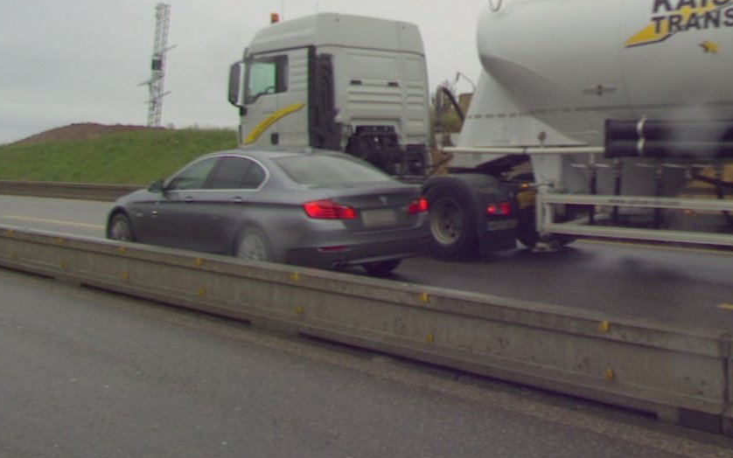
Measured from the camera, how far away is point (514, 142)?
12.0 m

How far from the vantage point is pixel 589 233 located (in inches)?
389

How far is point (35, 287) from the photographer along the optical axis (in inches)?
405

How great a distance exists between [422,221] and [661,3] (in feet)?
11.8

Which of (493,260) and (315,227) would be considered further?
(315,227)

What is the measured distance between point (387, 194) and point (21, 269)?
556 cm

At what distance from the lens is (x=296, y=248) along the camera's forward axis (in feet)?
28.6

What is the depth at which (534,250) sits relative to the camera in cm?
769

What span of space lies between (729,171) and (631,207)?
5.61 ft

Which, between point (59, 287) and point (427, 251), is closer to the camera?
point (427, 251)

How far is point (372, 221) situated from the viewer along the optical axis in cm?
796

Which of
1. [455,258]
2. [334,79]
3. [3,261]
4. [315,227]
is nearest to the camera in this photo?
[455,258]

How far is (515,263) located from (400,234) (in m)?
1.02

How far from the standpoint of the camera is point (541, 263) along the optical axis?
25.5 feet

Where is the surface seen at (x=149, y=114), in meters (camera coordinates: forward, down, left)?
(65.02, -8.01, 15.02)

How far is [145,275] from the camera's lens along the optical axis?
9.23 m

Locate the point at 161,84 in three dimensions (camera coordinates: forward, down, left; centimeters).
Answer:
(6536, -1017, 1435)

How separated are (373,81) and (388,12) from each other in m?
1.00

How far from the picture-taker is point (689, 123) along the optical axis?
28.7 ft

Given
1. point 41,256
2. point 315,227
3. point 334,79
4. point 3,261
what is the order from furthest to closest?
point 334,79 > point 3,261 > point 41,256 > point 315,227

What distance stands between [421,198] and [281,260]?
199 centimetres

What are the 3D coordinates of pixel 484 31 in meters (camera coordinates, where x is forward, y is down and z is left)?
(13.62, -3.04, -1.87)

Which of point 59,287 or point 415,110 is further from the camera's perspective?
point 415,110
